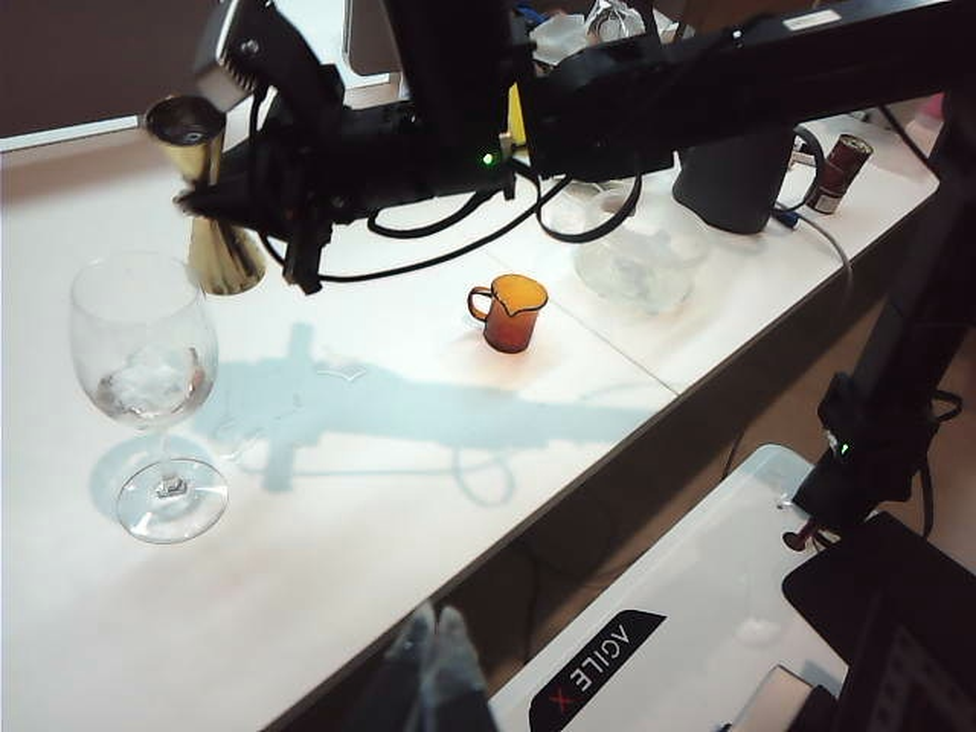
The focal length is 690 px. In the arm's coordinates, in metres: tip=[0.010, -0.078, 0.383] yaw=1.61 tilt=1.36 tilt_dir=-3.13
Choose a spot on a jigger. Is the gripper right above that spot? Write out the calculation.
Jigger: at (188, 125)
Going straight down, the gripper lands: below the picture
Gap right in the picture ≈ -0.154 m
Gap up in the picture ≈ 0.322 m
Picture right, in the arm's axes = (cos(yaw), sin(yaw)) = (cos(1.61), sin(1.61)) = (-0.039, 0.999)
Picture up, in the arm's axes = (-sin(yaw), cos(yaw)) = (-0.999, -0.039)
Move = gap right × picture right + gap up × picture up = -0.154 × (-0.039, 0.999) + 0.322 × (-0.999, -0.039) = (-0.316, -0.166) m
Target = tip + move = (0.010, -0.078) + (-0.316, -0.166) = (-0.306, -0.244) m
Distance to move = √((-0.316)² + (-0.166)²) = 0.357 m
Lined up (within 0.02 m)? 0.357 ≥ 0.02, so no
